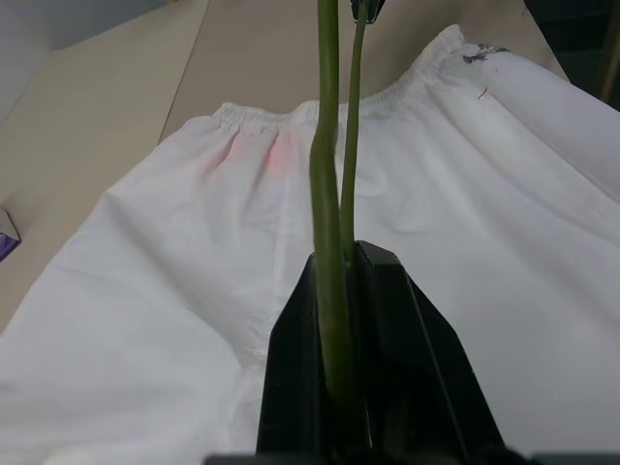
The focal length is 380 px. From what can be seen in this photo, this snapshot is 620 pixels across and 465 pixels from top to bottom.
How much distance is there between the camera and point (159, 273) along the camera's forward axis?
252 mm

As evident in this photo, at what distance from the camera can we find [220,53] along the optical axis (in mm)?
468

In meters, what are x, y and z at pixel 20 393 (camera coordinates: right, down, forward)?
(-0.177, 0.099, 0.228)

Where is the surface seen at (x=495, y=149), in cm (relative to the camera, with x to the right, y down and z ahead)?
(11.5, -5.2, 23.2)

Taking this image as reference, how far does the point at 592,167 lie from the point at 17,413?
35.7 centimetres

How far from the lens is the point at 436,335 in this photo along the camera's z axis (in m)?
0.06

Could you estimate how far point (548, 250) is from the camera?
0.20 metres

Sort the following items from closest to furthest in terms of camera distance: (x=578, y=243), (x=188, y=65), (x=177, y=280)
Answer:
(x=578, y=243), (x=177, y=280), (x=188, y=65)

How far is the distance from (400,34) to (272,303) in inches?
11.29

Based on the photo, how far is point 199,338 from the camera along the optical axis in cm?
22.0

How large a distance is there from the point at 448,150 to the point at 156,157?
0.23 m

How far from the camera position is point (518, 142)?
22.4cm

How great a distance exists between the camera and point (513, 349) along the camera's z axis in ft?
0.58

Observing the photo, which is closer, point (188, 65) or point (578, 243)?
point (578, 243)

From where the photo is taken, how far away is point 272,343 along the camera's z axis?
0.207 feet

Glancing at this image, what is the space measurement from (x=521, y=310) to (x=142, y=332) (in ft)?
0.70

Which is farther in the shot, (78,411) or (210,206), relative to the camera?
(210,206)

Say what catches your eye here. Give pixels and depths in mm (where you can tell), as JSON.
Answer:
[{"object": "wire", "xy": [329, 195]}, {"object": "gathered waistband", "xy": [387, 91], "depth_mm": 299}]
